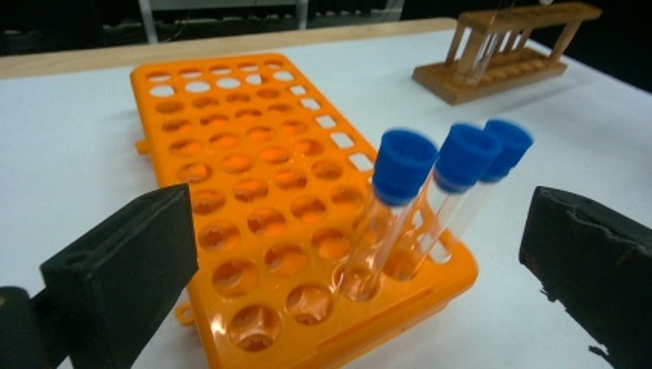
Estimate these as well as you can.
**Question:** Estimate how far from the lens the point at (243, 208) is. Use centimetres. A rough figure will do. Return JSON.
**Answer:** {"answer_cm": 16}

**Question:** Say the depth of the point at (562, 79). Use centimetres. A rough figure will do. Return JSON.
**Answer:** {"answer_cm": 46}

**Question:** For this image, determine the depth of the point at (603, 249). Use centimetres. A rough figure will do. Return JSON.
**Answer:** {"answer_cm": 6}

**Question:** What depth would a depth sensor at the camera report for the point at (220, 20) (centimetres)? A rough figure will do. Return JSON.
**Answer:** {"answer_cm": 206}

**Question:** Estimate depth: the point at (159, 265). Use centimetres. A rough figure will do. Return JSON.
**Answer:** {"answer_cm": 7}

